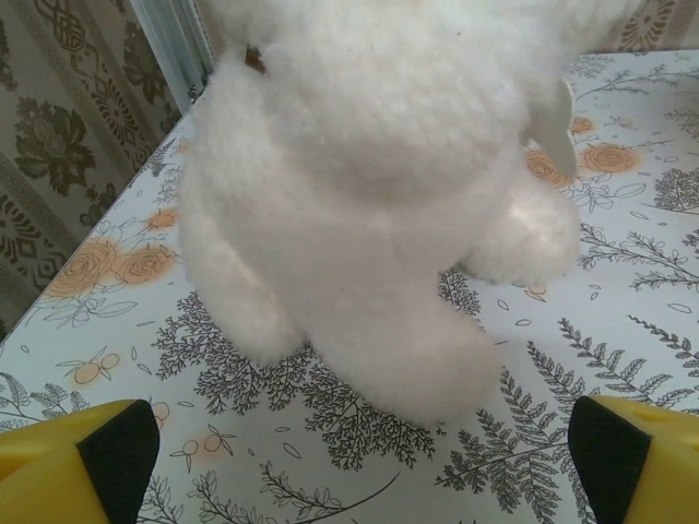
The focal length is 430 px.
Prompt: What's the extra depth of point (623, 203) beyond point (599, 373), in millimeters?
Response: 61 mm

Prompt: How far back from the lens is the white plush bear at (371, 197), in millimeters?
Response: 105 mm

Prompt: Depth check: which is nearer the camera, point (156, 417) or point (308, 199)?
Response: point (308, 199)

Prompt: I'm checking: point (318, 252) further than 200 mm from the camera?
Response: no

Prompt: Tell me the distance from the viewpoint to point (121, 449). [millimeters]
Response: 82 mm

